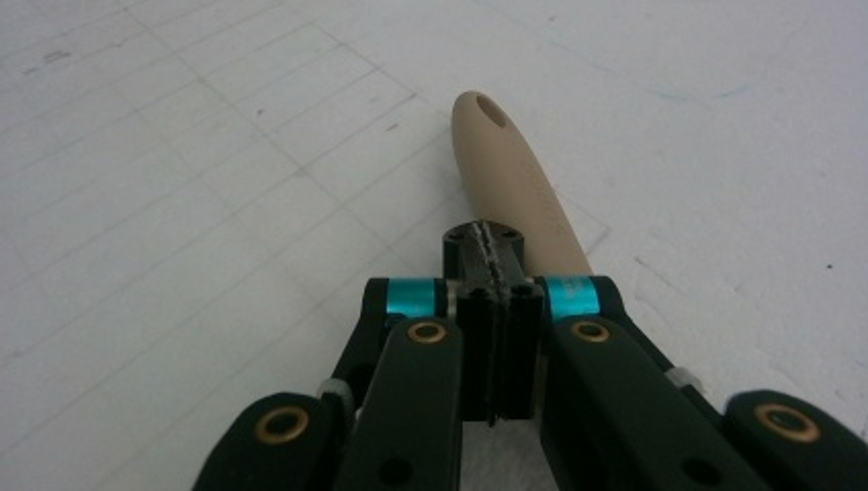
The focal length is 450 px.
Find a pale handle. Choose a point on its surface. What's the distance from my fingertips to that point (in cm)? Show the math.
Where the fingertips would meet: pixel (468, 279), depth: about 11.2 cm
Pale handle: pixel (510, 193), depth: about 10.0 cm
Forward = object depth - fingertip depth = 10.0 - 11.2 = -1.2 cm
Right of the fingertips: about 0.8 cm
Down from the fingertips: about -2.0 cm
Total distance = sqrt(forward^2 + right^2 + down^2) = sqrt((-1.2)^2 + 0.8^2 + (-2.0)^2) = 2.5 cm
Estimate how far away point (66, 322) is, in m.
0.107
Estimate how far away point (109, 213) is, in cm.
12.4
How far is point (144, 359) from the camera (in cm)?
10.3
